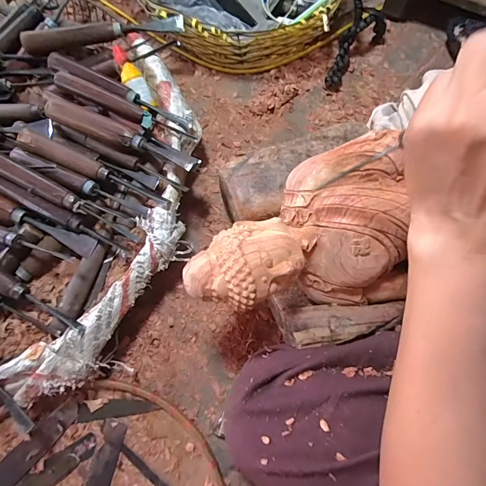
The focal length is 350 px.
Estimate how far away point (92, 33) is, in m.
0.405
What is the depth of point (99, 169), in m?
0.365
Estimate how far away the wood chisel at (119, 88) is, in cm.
39.8
